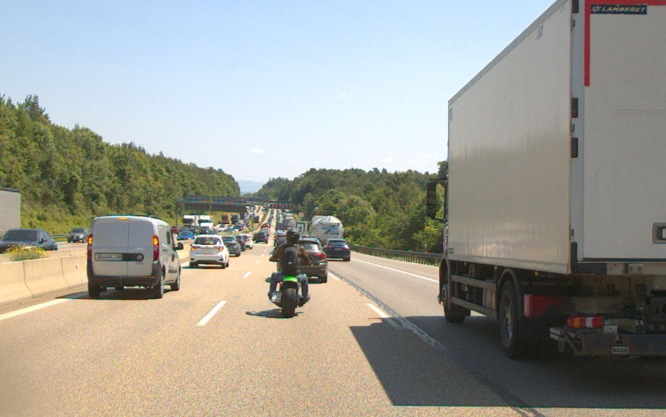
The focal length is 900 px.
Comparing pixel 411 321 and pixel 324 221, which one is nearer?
pixel 411 321

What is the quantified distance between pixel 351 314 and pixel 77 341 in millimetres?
6902

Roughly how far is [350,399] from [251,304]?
1226cm

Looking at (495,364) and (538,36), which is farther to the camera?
(495,364)

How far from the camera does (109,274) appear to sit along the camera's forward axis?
20477 millimetres

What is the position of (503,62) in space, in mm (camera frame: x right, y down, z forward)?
(2299, -1865, 12253)

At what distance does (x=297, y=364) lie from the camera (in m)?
11.0

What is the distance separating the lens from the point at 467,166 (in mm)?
14963

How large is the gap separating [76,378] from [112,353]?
202 centimetres

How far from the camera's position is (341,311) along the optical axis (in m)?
18.9

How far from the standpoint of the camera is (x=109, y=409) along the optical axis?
7.92 meters

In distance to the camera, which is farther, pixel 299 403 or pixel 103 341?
pixel 103 341

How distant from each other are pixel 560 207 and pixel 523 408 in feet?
7.27

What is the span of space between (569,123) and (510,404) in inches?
110

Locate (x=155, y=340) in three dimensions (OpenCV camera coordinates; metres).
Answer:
(-2.62, 1.86, 13.28)

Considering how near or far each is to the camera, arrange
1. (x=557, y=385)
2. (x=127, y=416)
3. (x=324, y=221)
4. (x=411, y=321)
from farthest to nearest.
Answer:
(x=324, y=221) → (x=411, y=321) → (x=557, y=385) → (x=127, y=416)

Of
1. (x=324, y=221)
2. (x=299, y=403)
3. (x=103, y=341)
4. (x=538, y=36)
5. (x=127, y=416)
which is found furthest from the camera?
(x=324, y=221)

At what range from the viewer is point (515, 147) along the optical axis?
11.5 metres

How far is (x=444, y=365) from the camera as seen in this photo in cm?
1110

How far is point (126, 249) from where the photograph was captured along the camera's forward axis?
20518 mm

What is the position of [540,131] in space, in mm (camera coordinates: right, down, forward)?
(2371, -835, 10361)

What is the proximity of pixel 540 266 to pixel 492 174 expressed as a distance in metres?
2.90

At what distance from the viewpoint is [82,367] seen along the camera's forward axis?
10.4 m
